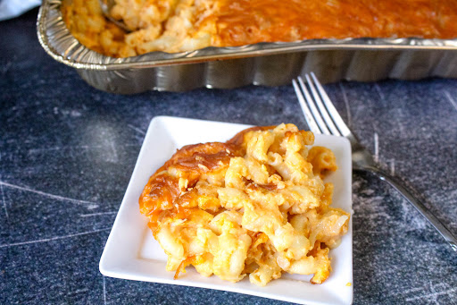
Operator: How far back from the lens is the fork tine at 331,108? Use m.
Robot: I'd say 0.446 m.
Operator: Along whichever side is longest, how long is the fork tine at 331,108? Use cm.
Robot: 4.6 cm.
